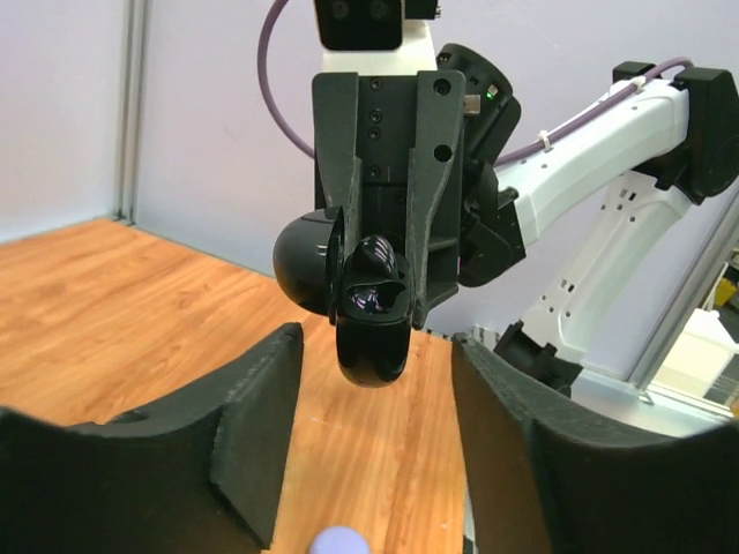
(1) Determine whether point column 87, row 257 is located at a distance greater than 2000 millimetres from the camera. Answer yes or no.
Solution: No.
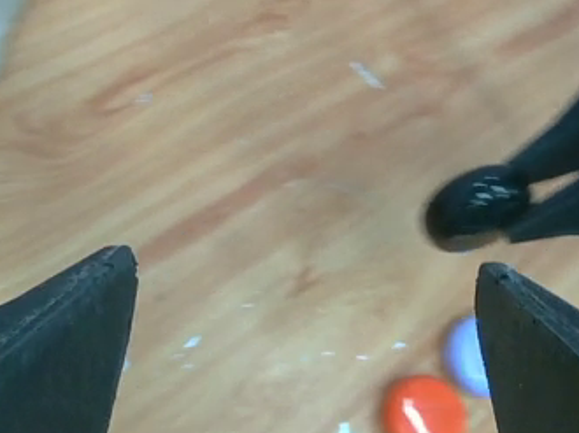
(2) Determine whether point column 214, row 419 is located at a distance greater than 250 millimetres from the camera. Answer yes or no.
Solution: Yes.
